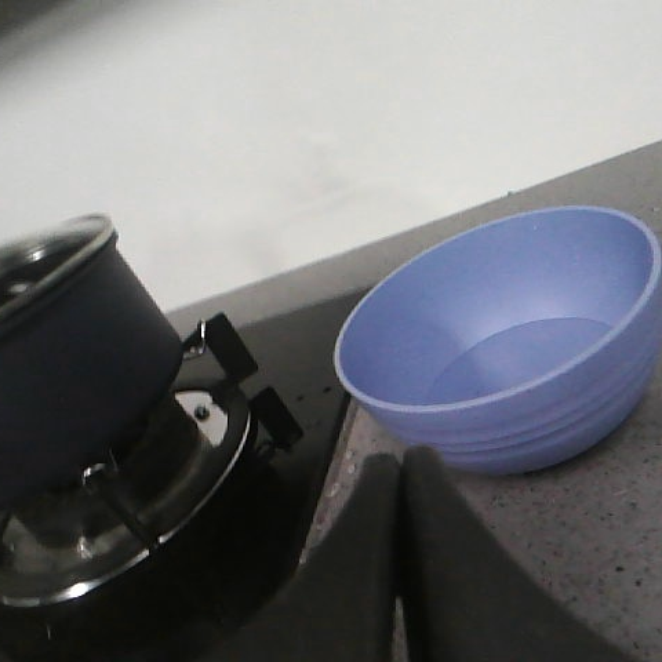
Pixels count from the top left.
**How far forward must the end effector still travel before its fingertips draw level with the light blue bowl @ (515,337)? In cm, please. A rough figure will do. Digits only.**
23

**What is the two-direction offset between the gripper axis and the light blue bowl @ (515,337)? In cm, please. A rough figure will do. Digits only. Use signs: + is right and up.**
6, -6

